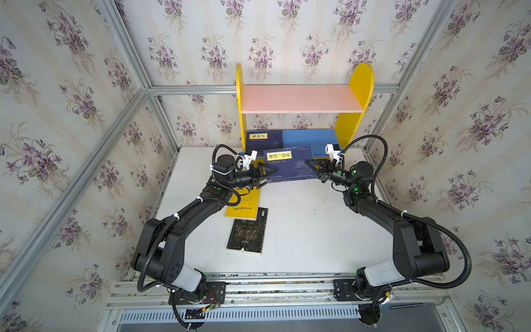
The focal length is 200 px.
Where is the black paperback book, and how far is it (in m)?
(246, 235), 0.866 m
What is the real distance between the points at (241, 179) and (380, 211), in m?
0.436
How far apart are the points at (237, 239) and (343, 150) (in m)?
0.562
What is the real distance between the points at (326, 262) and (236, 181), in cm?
49.6
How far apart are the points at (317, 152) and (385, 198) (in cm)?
54.7
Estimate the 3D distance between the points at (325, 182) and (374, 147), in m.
0.685
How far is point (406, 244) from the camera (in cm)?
45.2
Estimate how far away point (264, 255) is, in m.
0.839
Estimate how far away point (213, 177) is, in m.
0.651
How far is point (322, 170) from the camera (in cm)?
73.1
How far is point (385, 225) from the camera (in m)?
0.542
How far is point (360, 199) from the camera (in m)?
0.647
